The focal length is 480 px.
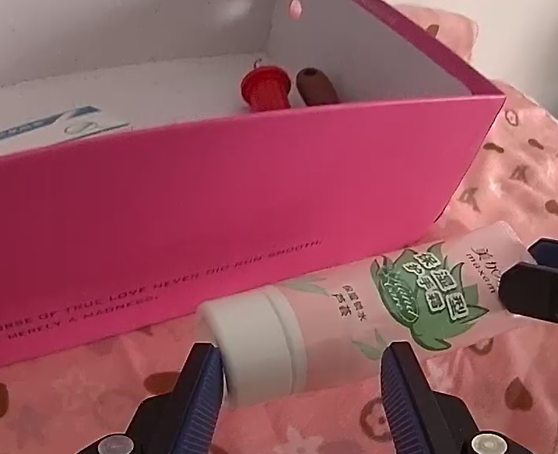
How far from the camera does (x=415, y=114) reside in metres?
0.191

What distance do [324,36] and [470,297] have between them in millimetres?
250

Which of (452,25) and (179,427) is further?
(452,25)

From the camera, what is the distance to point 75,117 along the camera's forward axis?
257mm

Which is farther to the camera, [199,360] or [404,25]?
[404,25]

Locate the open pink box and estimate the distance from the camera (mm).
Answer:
(163, 198), 159 mm

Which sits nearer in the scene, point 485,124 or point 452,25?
point 485,124

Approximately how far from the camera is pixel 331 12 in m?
0.323

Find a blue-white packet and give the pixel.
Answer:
(21, 141)

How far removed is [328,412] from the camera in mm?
194

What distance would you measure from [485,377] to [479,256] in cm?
8.6

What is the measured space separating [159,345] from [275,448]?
69 millimetres

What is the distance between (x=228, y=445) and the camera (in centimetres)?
17.6

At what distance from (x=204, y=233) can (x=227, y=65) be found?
24.7 centimetres

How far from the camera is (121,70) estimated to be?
1.167 ft

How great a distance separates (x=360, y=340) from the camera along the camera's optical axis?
0.133 metres

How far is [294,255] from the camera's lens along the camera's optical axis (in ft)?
0.738

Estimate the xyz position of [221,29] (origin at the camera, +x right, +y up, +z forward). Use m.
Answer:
(-0.050, 0.167, 0.380)

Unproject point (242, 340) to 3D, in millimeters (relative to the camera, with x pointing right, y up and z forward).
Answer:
(-10, -29, 121)
